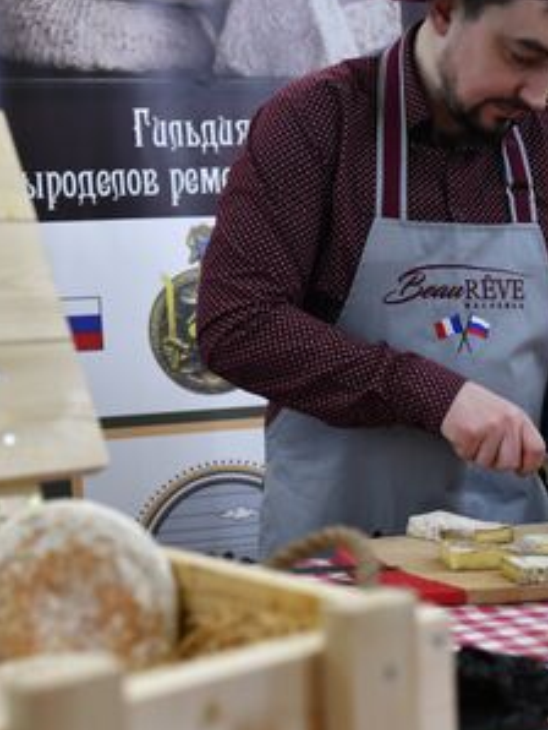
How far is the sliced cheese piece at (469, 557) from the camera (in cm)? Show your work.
Endpoints: (439, 550), (507, 555)
True size ≈ 8.0 cm
Size in the image = √((507 - 439)² + (555 - 550)²) = 68 px
Focal length ≈ 1380 px
Distance = focal length · true size / size in the image = 1380 · 8.0 / 68 = 162.4 cm
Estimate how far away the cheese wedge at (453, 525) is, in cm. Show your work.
Endpoints: (407, 525), (513, 529)
True size ≈ 13.9 cm
Size in the image = √((513 - 407)² + (529 - 525)²) = 106 px
Distance = focal length · true size / size in the image = 1380 · 13.9 / 106 = 181.0 cm
